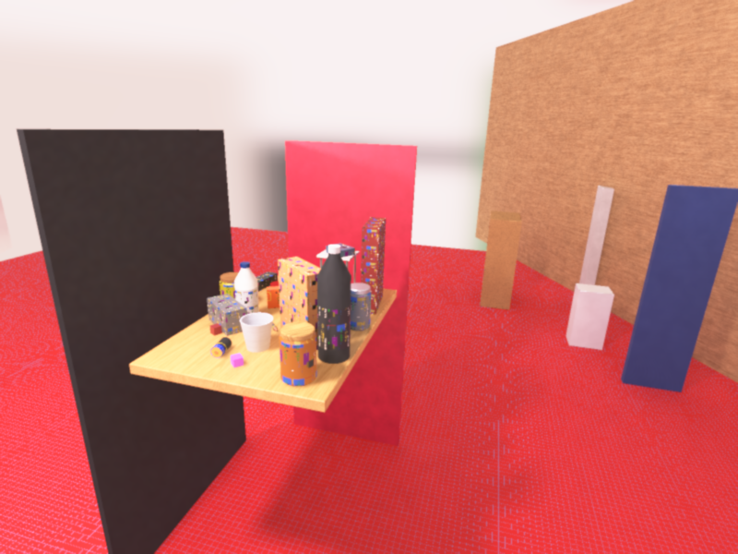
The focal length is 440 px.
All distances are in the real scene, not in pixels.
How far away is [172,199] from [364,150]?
0.75 m

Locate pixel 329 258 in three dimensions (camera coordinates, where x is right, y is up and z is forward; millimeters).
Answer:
(-98, 47, 1111)

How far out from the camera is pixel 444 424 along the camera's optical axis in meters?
2.36

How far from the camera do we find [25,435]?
2182 millimetres

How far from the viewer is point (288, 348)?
3.382ft

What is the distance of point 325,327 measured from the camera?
114.4cm

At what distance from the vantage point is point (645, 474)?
6.735 feet

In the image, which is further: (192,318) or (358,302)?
(192,318)

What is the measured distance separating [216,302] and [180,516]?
97.9 centimetres

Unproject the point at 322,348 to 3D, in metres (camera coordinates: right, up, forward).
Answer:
(-0.123, -0.189, 1.170)

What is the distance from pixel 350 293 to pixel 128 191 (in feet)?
2.43

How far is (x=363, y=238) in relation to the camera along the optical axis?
1410mm

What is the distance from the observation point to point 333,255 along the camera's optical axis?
3.630ft

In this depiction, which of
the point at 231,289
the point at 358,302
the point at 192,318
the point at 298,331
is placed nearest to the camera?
the point at 298,331

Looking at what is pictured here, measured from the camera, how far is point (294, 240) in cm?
199.5

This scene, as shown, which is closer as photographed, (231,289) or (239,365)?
(239,365)

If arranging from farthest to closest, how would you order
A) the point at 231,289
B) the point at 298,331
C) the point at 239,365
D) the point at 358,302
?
the point at 231,289 > the point at 358,302 > the point at 239,365 > the point at 298,331

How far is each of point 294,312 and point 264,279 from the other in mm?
480

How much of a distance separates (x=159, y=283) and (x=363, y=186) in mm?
860

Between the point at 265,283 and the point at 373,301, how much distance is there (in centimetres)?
46.7

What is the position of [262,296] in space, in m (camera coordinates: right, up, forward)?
(-0.388, -0.072, 1.612)

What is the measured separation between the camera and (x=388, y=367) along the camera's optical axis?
206.2 centimetres

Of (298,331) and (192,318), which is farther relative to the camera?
(192,318)
